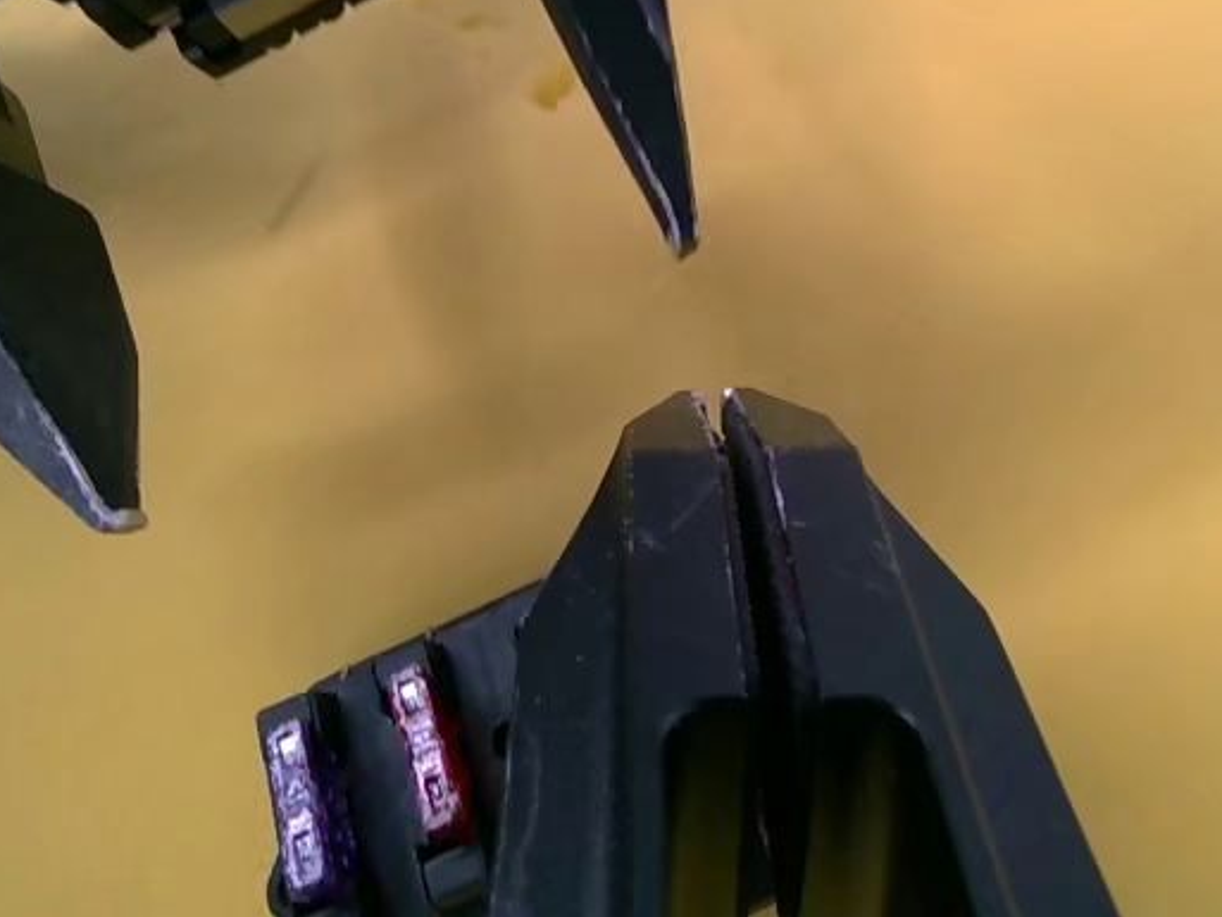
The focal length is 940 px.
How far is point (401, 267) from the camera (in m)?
0.19
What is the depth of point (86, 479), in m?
0.10
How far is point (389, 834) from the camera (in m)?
0.11
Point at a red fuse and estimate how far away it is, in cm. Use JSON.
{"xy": [439, 777], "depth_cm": 11.2}
